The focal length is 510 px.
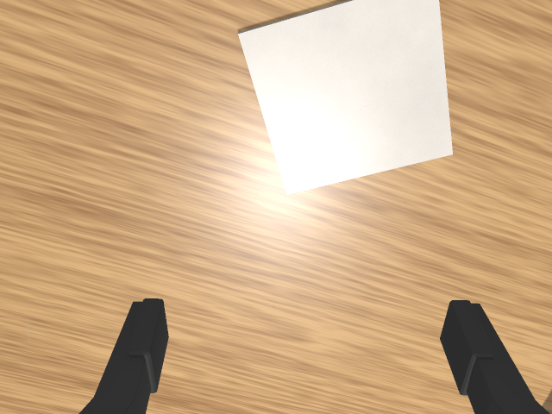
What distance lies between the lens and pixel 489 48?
0.944 feet

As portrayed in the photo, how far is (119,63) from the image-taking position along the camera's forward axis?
28.6 centimetres

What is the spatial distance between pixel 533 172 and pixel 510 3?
0.112 metres

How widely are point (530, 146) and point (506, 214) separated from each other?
0.051 meters

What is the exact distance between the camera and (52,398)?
446 millimetres

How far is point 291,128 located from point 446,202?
0.390 feet

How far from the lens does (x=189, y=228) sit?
13.76 inches

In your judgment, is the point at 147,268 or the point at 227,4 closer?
the point at 227,4

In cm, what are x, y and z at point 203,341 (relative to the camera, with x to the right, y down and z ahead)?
(-5.9, 10.8, 41.1)

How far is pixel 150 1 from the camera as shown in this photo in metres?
0.269

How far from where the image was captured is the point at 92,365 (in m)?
0.424

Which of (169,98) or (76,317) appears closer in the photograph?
(169,98)

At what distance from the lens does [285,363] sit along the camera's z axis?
42.8 centimetres

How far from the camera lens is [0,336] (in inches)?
15.87

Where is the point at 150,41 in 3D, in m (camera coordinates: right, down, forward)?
(-0.069, -0.091, 0.280)

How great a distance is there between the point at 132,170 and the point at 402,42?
0.179 m

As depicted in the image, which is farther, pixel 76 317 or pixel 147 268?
pixel 76 317
